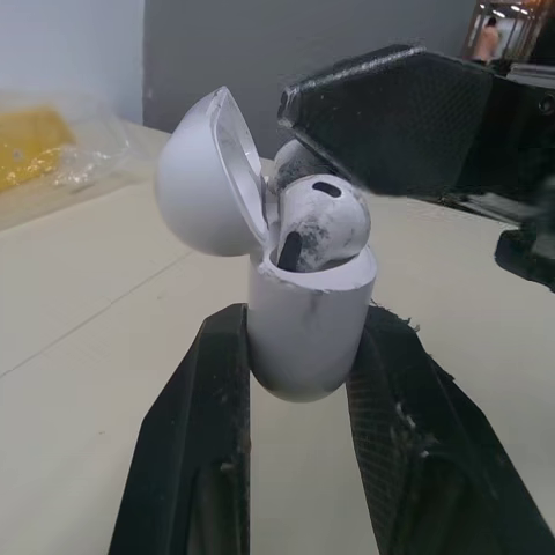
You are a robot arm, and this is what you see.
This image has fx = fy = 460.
Depth reading at the white earbud near (324, 214)? Give it in inches. Round it. Number only.
=> 3
